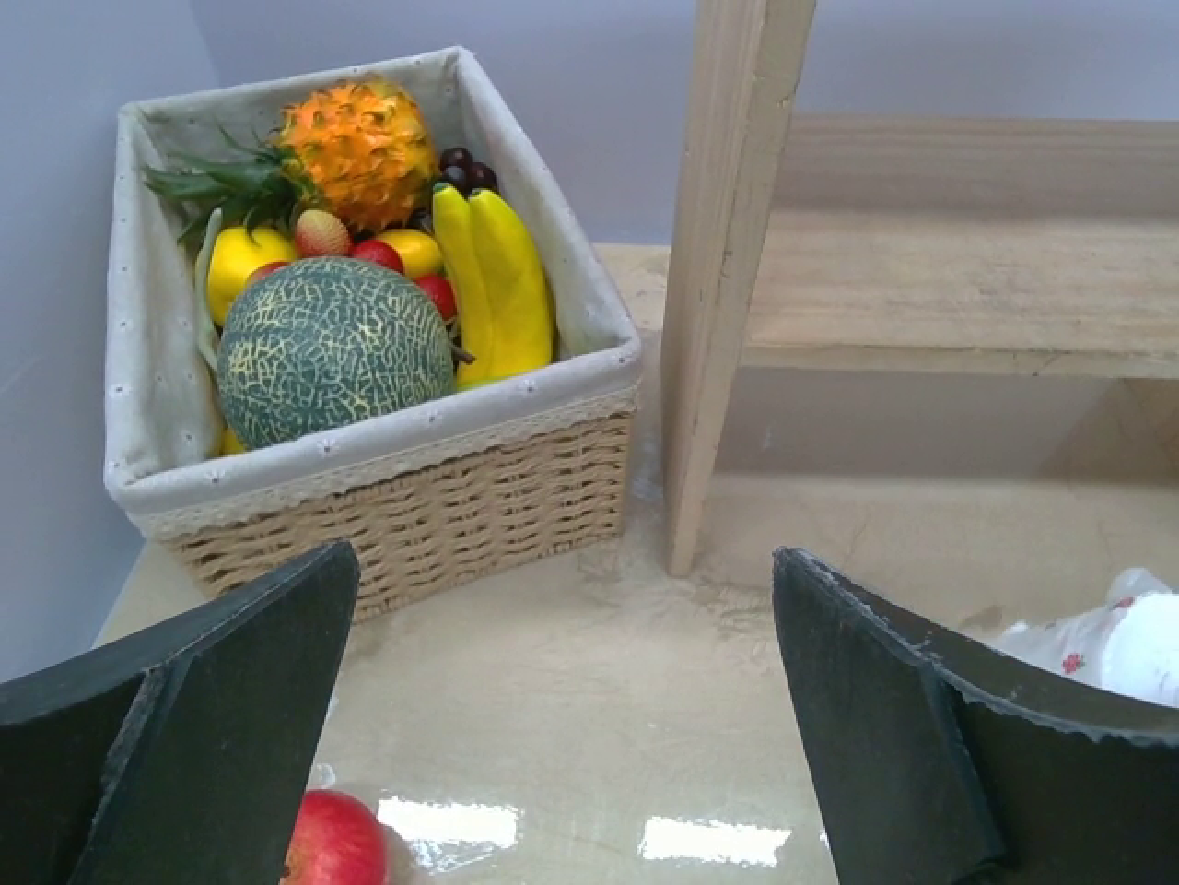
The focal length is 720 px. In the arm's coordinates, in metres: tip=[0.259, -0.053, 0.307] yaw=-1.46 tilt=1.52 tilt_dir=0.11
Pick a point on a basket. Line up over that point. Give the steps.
Basket: at (492, 478)
Going straight down, the gripper lands at: (585, 845)
Offset right in the image ~ -0.050 m
Offset up in the image ~ 0.162 m
Image right, in the arm's axes = (cos(yaw), sin(yaw)) = (cos(-1.46), sin(-1.46)) = (0.111, -0.994)
Image up, in the arm's axes = (-sin(yaw), cos(yaw)) = (0.994, 0.111)
Move = offset right * image right + offset up * image up = -0.050 * (0.111, -0.994) + 0.162 * (0.994, 0.111) = (0.155, 0.068) m
Target = tip + move = (0.259, -0.053) + (0.155, 0.068) = (0.414, 0.015) m
Distance to move = sqrt(0.155**2 + 0.068**2) = 0.169 m
Lined up to begin with (within 0.02 m)? 0.169 >= 0.02, so no
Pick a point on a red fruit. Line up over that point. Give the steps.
Red fruit: at (321, 235)
Going straight down, the gripper lands at: (585, 845)
Offset right in the image ~ -0.172 m
Offset up in the image ~ 0.327 m
Image right, in the arm's axes = (cos(yaw), sin(yaw)) = (cos(-1.46), sin(-1.46)) = (0.111, -0.994)
Image up, in the arm's axes = (-sin(yaw), cos(yaw)) = (0.994, 0.111)
Move = offset right * image right + offset up * image up = -0.172 * (0.111, -0.994) + 0.327 * (0.994, 0.111) = (0.306, 0.207) m
Target = tip + move = (0.259, -0.053) + (0.306, 0.207) = (0.565, 0.154) m
Distance to move = sqrt(0.306**2 + 0.207**2) = 0.369 m
Lined up to begin with (within 0.02 m)? 0.369 >= 0.02, so no
